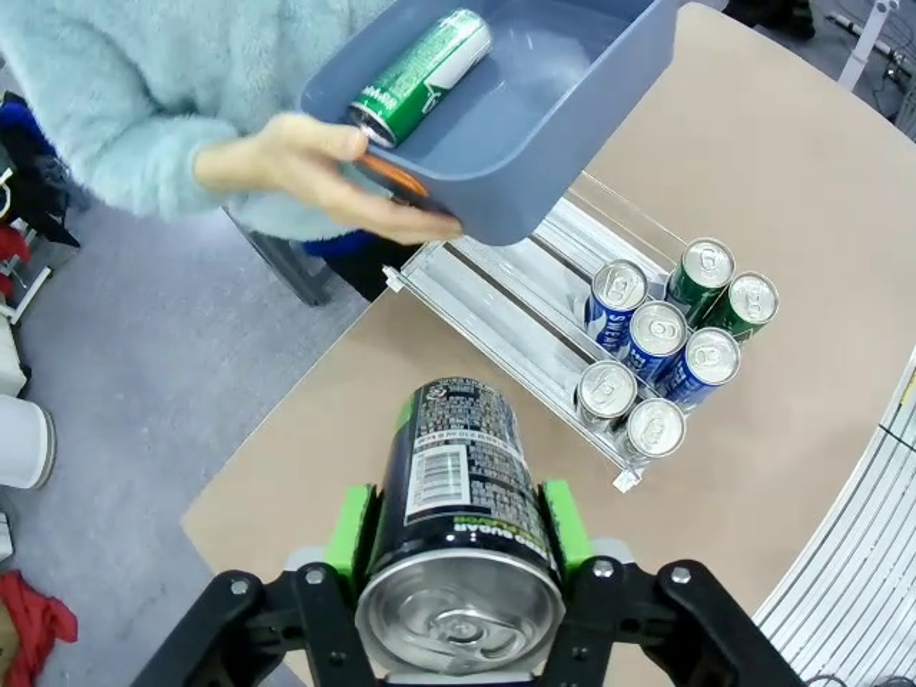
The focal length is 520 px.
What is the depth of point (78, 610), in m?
1.471
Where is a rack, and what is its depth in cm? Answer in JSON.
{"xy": [513, 299], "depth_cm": 60.9}
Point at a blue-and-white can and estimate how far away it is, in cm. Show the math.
Position in the image: (619, 285)
Opposite edges: (592, 294), (632, 312)
Size in pixels = sqrt((632 - 592)^2 + (312 - 294)^2) = 44 px
True size: about 4.0 cm
Distance from the camera = focal length * true size / size in pixels = 520 * 4.0 / 44 = 47.3 cm
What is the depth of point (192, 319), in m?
1.740
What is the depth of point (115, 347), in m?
1.775
